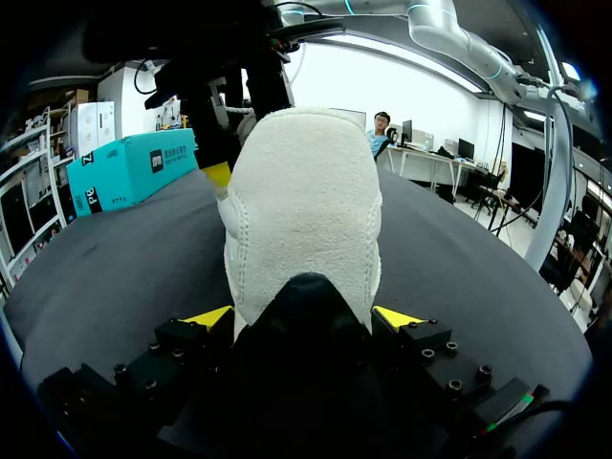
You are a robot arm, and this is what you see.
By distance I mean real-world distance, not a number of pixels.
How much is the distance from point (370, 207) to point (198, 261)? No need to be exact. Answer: They're about 17 centimetres apart.
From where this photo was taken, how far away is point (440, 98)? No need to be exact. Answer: It's about 262 centimetres away.
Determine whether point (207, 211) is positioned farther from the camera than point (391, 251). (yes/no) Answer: Yes.
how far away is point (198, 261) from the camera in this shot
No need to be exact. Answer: Close to 18 centimetres.
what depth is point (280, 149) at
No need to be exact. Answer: 6 centimetres or so.
